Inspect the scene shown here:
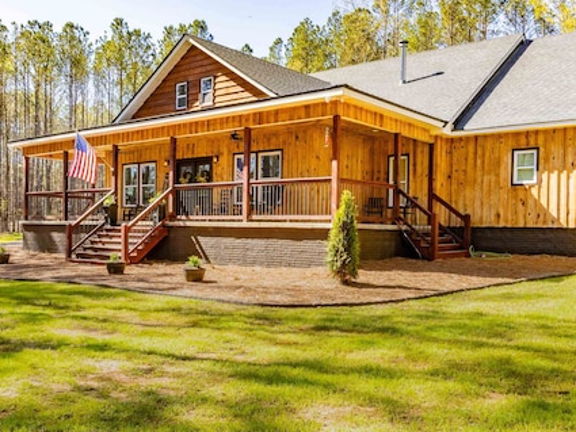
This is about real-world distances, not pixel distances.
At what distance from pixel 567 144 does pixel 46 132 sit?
131 feet

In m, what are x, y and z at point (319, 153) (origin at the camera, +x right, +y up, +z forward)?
(0.95, 1.88, 15.49)

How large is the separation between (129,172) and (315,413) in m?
18.5

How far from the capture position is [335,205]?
1104cm

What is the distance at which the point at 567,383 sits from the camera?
3.83 metres

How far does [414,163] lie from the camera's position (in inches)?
638

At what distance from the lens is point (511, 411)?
332 centimetres

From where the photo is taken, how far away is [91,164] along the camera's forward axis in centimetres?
1461

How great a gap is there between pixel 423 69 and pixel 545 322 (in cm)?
1599

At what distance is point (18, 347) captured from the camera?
5039mm

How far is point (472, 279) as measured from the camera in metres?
9.65

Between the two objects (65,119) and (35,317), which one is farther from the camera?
(65,119)

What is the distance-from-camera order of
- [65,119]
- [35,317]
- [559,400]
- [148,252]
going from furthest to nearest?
1. [65,119]
2. [148,252]
3. [35,317]
4. [559,400]

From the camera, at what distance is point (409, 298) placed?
7.70m

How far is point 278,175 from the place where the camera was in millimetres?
16382

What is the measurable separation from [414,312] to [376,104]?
20.8 ft

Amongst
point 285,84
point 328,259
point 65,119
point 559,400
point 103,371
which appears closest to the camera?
point 559,400

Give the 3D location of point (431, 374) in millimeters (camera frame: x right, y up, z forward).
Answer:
(1179, -1302, 4074)

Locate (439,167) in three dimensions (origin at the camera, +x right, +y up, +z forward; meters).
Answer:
(4.76, 1.52, 15.92)

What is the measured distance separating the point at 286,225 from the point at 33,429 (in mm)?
9077

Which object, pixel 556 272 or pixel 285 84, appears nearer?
pixel 556 272

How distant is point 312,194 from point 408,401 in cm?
1148

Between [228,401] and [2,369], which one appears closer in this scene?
[228,401]
